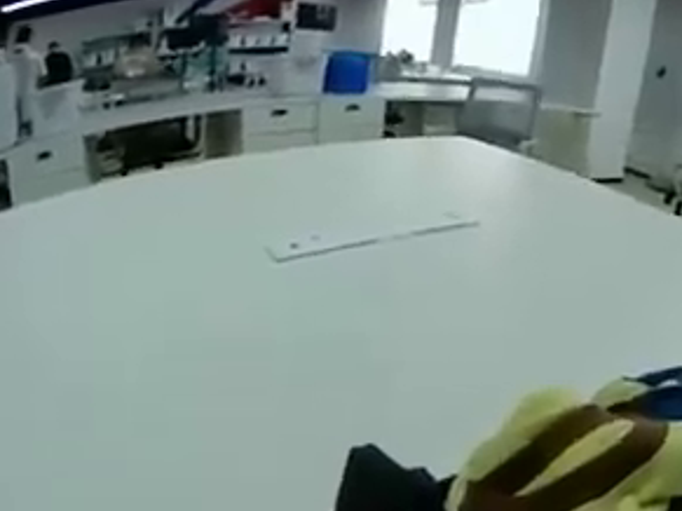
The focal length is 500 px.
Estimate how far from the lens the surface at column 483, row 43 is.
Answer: 5.76 meters
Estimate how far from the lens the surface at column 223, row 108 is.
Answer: 2.34 meters
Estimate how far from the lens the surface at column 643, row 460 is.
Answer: 0.20 meters
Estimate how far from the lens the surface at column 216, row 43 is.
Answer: 5.74 meters
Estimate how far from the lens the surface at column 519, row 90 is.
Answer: 2.76 meters
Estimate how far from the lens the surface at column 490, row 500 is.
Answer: 0.21 meters
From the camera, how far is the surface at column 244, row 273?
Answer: 0.54 meters
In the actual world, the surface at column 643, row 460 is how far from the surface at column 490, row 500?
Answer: 0.08 meters
